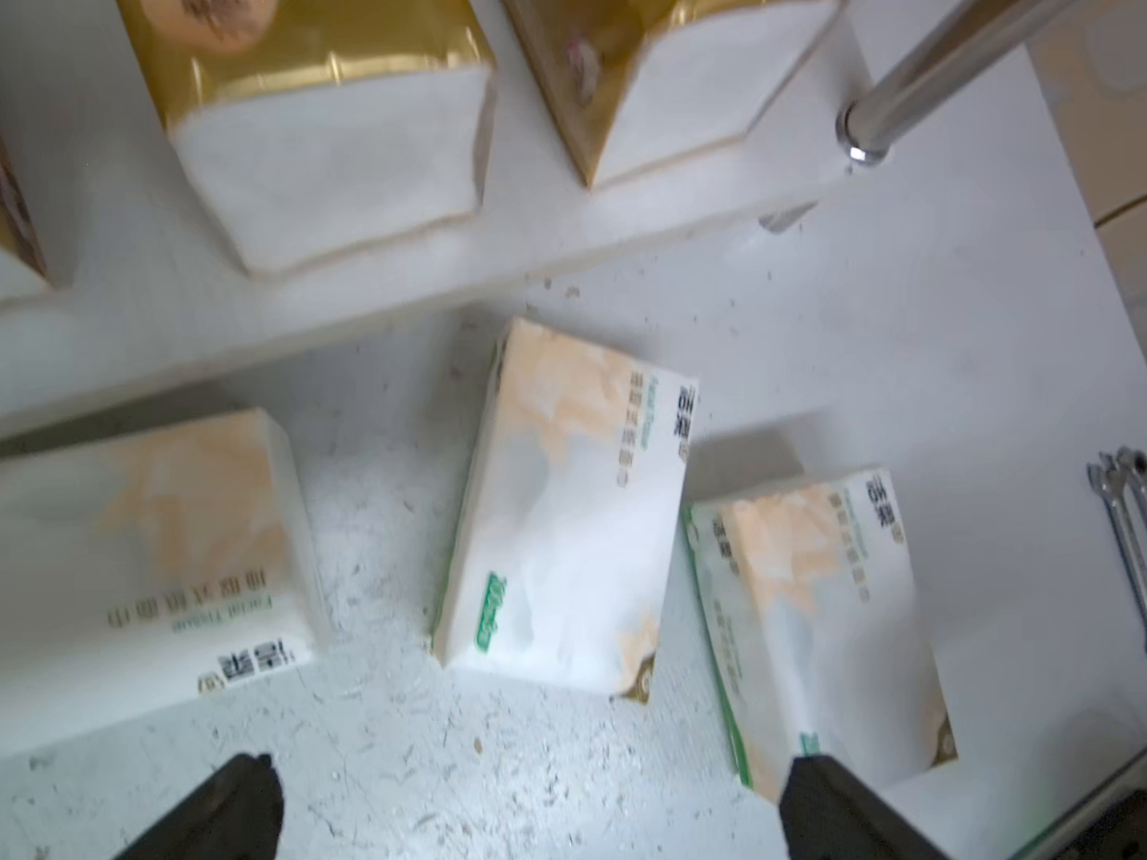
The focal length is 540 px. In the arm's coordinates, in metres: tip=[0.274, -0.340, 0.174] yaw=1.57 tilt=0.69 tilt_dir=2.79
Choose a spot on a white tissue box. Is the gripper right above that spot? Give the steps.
White tissue box: at (827, 665)
Where the gripper would land: (452, 675)
Offset right in the picture ≈ 0.161 m
Offset up in the picture ≈ -0.002 m
Picture right, in the arm's axes = (cos(yaw), sin(yaw)) = (cos(1.57), sin(1.57)) = (0.001, 1.000)
Picture up, in the arm's axes = (-sin(yaw), cos(yaw)) = (-1.000, 0.001)
Move = offset right × picture right + offset up × picture up = 0.161 × (0.001, 1.000) + (-0.002) × (-1.000, 0.001) = (0.002, 0.161) m
Goal = tip + move = (0.274, -0.340) + (0.002, 0.161) = (0.276, -0.179) m
Distance to move = √(0.002² + 0.161²) = 0.161 m
Lined up (within 0.02 m)? 0.161 ≥ 0.02, so no
